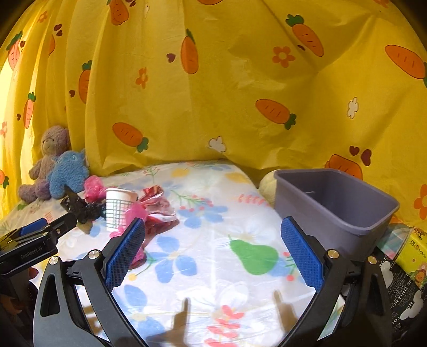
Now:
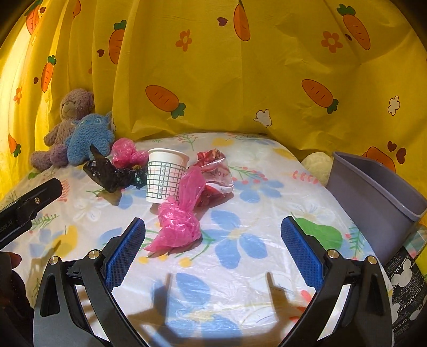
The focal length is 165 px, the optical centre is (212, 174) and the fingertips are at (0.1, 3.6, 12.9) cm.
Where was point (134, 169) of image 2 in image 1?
[102, 202]
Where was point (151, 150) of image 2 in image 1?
[107, 189]
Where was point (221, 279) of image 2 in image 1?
[156, 290]
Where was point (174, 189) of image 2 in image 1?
[125, 221]
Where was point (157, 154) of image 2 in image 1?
[110, 193]
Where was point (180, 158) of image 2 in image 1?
[128, 195]
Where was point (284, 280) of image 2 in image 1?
[208, 295]
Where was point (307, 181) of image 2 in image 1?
[252, 203]
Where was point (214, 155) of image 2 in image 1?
[155, 190]
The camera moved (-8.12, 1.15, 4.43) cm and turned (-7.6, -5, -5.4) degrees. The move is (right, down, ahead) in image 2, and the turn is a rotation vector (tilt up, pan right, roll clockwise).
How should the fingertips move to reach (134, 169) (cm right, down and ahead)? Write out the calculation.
Same point in image 1: (102, 202)
Lens distortion: too large to triangulate
Depth ~ 32.2 cm
Right of the camera ~ -16.5 cm
Down from the camera ~ -1.2 cm
From the fingertips = (right, down, depth) - fingertips = (-16.5, -1.2, 32.2) - (0.1, 3.6, 12.9) = (-16.6, -4.8, 19.3) cm
Would closing now pinch that exact spot? no
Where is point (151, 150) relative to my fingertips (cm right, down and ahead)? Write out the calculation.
Same point in image 1: (107, 189)
Lens distortion: too large to triangulate
Depth ~ 22.7 cm
Right of the camera ~ -8.8 cm
Down from the camera ~ -3.6 cm
From the fingertips = (right, down, depth) - fingertips = (-8.8, -3.6, 22.7) - (0.1, 3.6, 12.9) = (-8.9, -7.2, 9.8) cm
Would closing now pinch that exact spot? no
